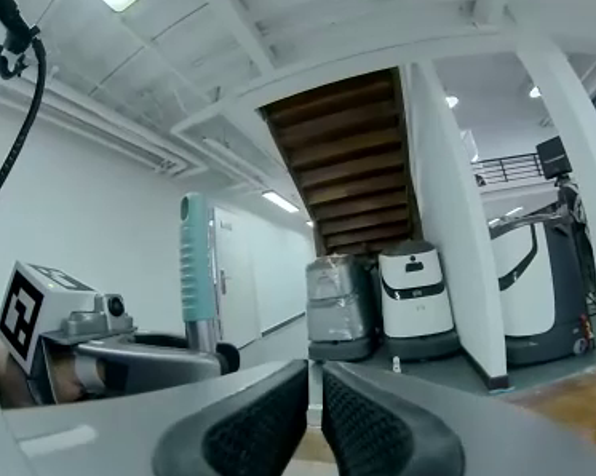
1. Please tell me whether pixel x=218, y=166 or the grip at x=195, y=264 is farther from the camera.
pixel x=218, y=166
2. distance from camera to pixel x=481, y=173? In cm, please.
571
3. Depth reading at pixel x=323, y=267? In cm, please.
237
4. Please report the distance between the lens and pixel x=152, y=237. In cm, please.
236
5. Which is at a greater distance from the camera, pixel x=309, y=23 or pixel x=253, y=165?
pixel x=253, y=165
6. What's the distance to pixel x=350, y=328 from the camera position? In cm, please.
219
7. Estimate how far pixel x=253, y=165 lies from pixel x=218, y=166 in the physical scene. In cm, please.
44
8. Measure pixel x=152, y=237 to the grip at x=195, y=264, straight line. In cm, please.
263
